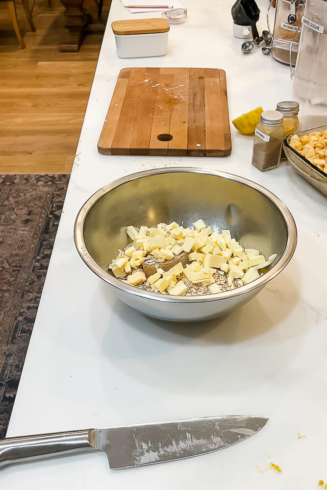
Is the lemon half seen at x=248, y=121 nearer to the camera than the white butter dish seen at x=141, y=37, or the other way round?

lemon half

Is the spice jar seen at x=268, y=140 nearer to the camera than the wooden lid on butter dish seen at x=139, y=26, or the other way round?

spice jar

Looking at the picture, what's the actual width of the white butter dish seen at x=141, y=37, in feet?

0.4

